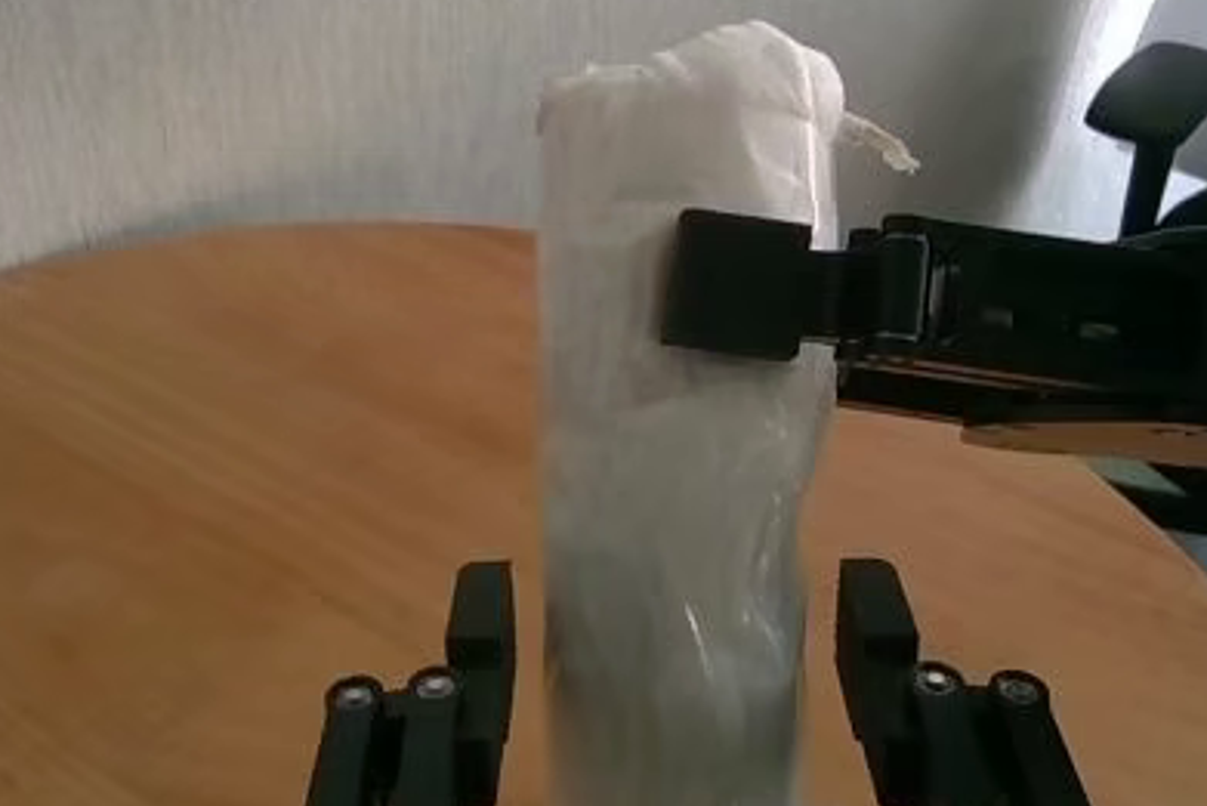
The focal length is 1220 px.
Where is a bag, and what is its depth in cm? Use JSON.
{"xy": [680, 440], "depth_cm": 15.7}
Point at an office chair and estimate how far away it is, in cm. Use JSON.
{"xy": [1174, 100], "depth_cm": 103.7}
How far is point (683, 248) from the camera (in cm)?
15.2
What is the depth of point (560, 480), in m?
0.163
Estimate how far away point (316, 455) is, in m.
0.427
